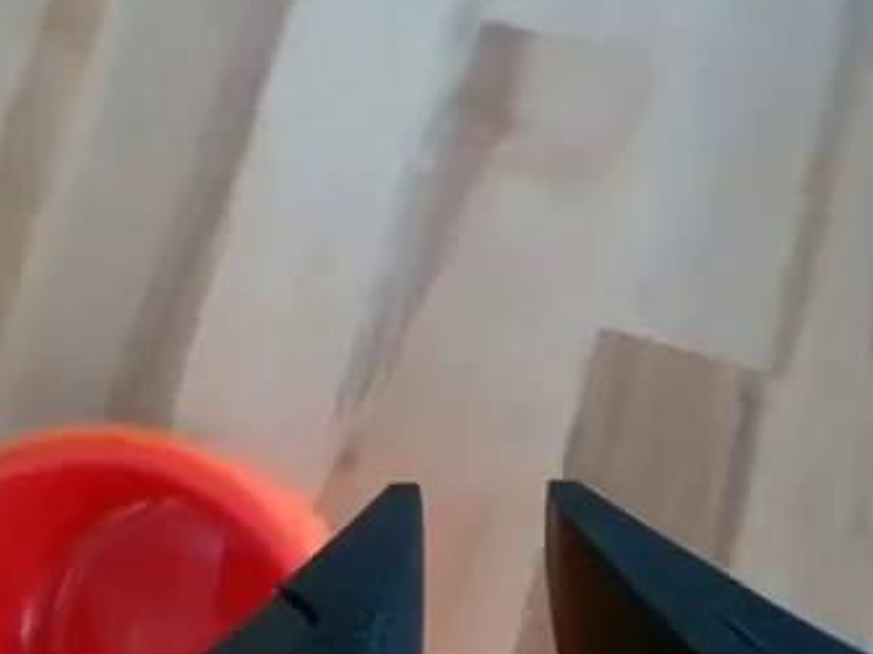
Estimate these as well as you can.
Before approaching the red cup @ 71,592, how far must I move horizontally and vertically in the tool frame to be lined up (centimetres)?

8.5 centimetres left, 5.4 centimetres down.

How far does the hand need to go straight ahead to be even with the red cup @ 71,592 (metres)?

0.060 metres.

